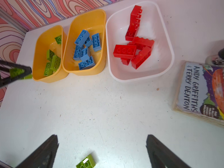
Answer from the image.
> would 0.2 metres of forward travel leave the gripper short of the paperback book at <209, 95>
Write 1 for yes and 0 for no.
0
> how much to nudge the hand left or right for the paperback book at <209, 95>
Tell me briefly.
About 0.244 metres right.
